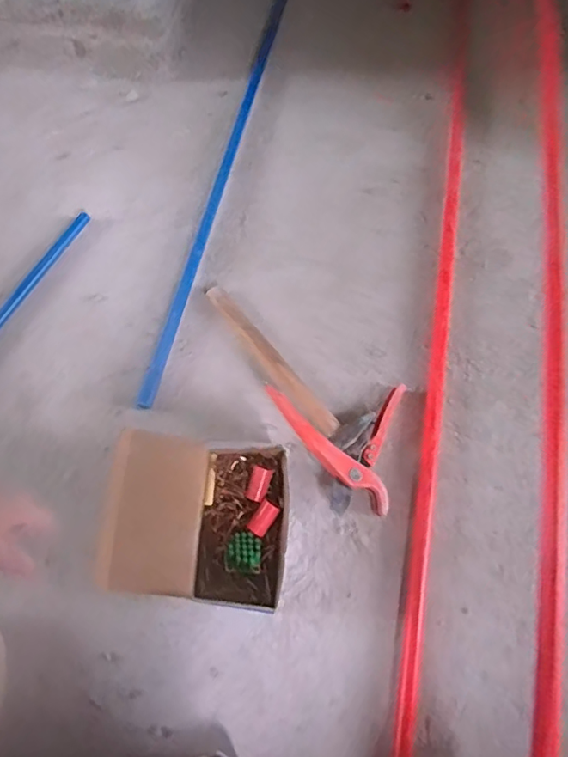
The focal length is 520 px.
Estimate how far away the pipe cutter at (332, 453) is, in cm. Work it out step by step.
Opposite edges: (264, 389), (406, 389)
Real size across the view ≈ 18.2 cm
Size in pixels = 406 − 264 = 142 px
Depth = focal length × real size / size in pixels = 520 × 18.2 / 142 = 66.6 cm
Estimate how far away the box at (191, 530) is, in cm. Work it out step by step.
Opposite edges: (104, 508), (288, 531)
Real size across the view ≈ 22.5 cm
Size in pixels = √((288 − 104)² + (531 − 508)²) = 185 px
Depth = focal length × real size / size in pixels = 520 × 22.5 / 185 = 63.2 cm
